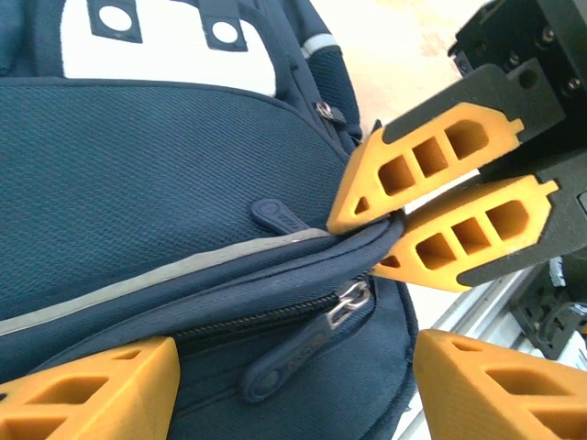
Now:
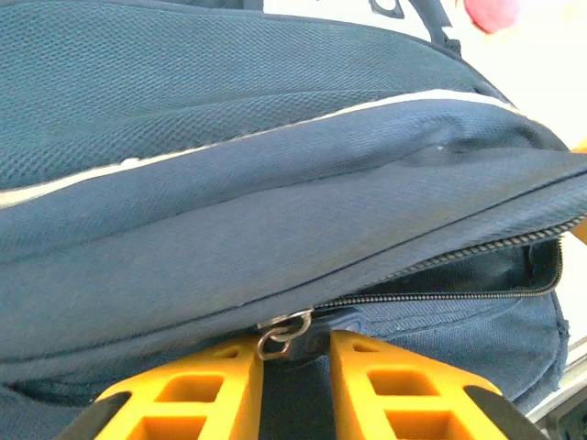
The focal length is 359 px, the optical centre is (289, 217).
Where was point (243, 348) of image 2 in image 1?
on the gripper
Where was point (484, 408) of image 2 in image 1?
on the gripper
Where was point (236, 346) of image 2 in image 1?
on the gripper
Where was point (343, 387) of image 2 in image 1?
on the gripper
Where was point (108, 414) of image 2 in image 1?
on the gripper
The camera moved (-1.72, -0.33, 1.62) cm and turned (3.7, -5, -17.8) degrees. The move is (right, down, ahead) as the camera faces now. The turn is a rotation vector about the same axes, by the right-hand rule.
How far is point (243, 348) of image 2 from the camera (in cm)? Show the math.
Match in image 1: it moves with the camera, so can't triangulate
Depth by eye: about 8.0 cm
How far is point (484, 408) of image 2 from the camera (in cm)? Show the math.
Match in image 1: it moves with the camera, so can't triangulate
Depth by eye: about 5.8 cm
